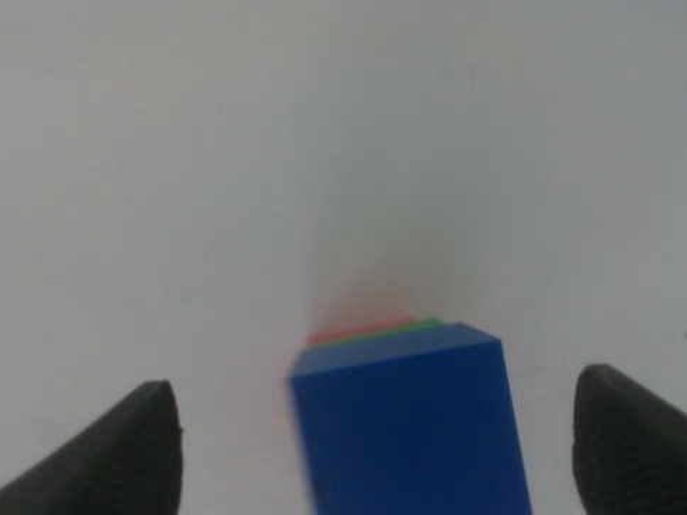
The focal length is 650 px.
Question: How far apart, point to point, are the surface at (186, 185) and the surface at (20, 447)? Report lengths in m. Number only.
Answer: 0.129

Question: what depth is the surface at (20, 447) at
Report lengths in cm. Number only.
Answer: 27.6

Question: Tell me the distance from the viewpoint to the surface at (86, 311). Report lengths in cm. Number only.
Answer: 27.9

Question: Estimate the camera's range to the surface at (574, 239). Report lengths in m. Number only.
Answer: 0.288

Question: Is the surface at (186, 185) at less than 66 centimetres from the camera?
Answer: Yes.

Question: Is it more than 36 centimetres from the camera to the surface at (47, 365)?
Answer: No.

